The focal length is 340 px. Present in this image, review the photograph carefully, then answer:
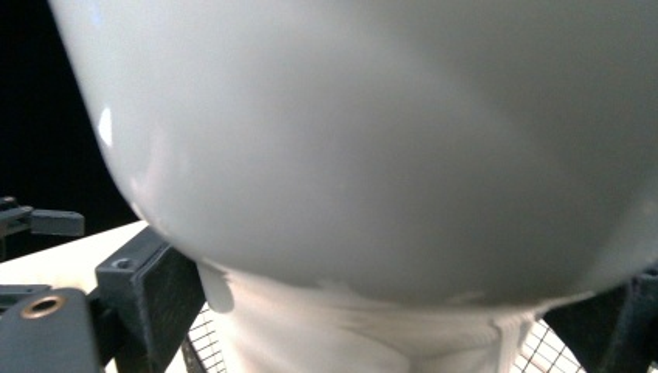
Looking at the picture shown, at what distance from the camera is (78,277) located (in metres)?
0.385

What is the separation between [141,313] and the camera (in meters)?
0.064

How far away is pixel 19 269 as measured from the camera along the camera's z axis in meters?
0.386

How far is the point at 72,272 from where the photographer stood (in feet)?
1.280

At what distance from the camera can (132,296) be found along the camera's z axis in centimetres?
6.2
